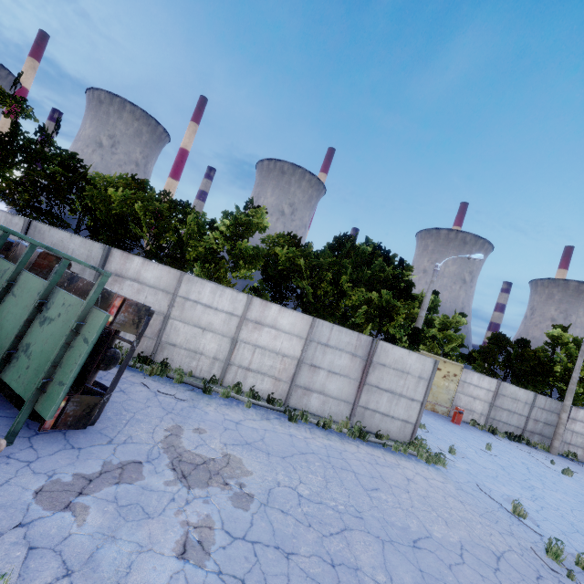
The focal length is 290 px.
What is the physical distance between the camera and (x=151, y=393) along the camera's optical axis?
8789 mm

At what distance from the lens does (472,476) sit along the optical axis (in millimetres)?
11141

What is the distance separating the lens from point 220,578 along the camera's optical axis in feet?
13.2

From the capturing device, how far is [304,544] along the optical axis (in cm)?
514

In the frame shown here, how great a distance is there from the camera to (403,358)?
40.0ft

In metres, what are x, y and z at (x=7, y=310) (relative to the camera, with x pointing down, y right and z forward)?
(0.41, -6.30, 6.47)

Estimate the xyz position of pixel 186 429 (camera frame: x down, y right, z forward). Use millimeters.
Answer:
(3535, -2713, 7516)

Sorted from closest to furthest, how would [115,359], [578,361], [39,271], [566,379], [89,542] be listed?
[89,542] → [115,359] → [39,271] → [578,361] → [566,379]

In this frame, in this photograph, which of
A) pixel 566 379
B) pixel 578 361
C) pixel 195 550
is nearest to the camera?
pixel 195 550

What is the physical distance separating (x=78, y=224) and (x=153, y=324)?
38.2ft

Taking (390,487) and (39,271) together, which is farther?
(390,487)

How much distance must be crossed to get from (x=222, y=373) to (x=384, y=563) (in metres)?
7.74

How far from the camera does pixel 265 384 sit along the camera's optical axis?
11641 millimetres

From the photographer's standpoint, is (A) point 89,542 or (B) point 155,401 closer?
(A) point 89,542

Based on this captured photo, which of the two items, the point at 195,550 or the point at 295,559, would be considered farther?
the point at 295,559

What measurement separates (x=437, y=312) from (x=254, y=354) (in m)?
31.8

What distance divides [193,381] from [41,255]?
5.93 metres

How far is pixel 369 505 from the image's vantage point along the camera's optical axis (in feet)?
22.8

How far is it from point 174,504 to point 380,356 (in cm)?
911

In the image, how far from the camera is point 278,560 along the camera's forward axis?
15.2ft

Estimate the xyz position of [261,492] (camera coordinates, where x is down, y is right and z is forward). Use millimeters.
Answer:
(4188, -639, 6105)

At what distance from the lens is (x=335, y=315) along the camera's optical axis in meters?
15.8

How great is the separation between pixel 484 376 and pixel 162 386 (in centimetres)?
2225
